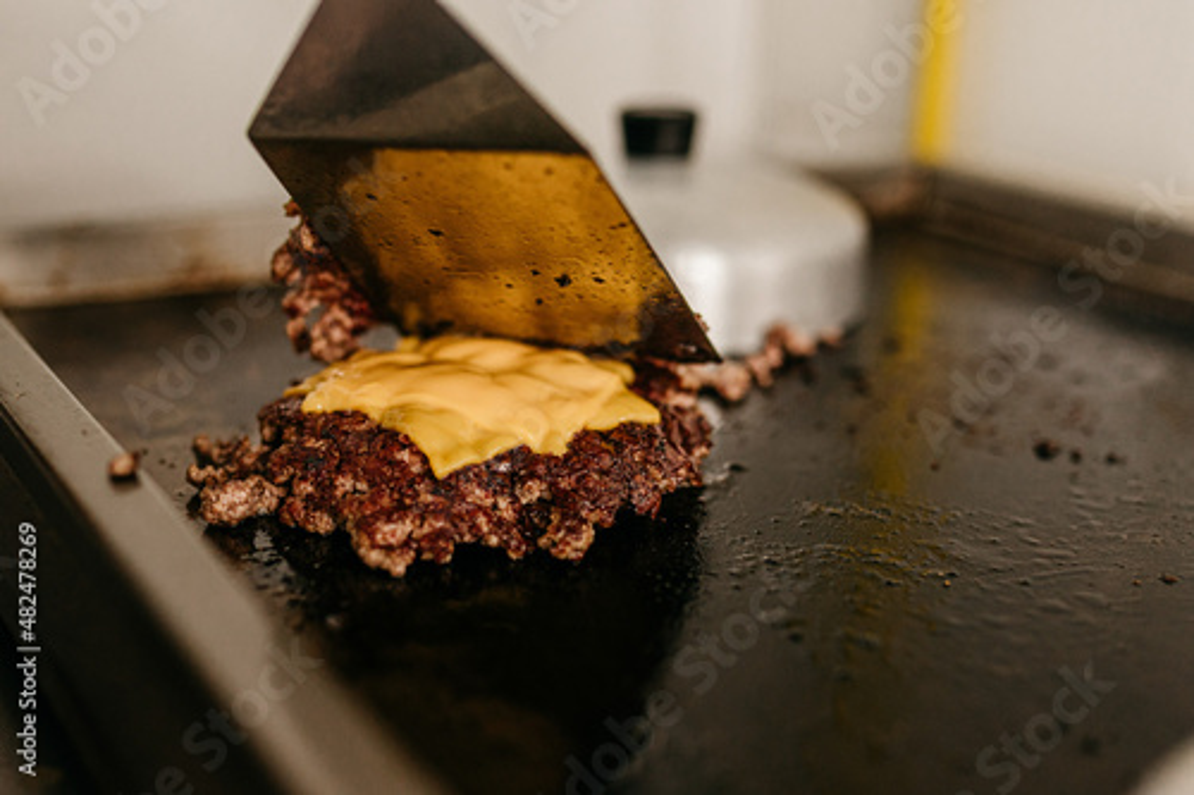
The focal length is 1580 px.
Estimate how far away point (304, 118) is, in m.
0.397
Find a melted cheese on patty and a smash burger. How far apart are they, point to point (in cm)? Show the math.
Melted cheese on patty: at (478, 395), depth ≈ 41.1 cm
Smash burger: at (450, 435), depth ≈ 40.5 cm
Gap across the image ≈ 1.3 cm
Depth gap = 41.1 - 40.5 = 0.6 cm
Total distance = sqrt(gap across the image^2 + depth gap^2) = sqrt(1.3^2 + 0.6^2) = 1.4 cm
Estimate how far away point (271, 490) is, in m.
0.415
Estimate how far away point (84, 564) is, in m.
0.369
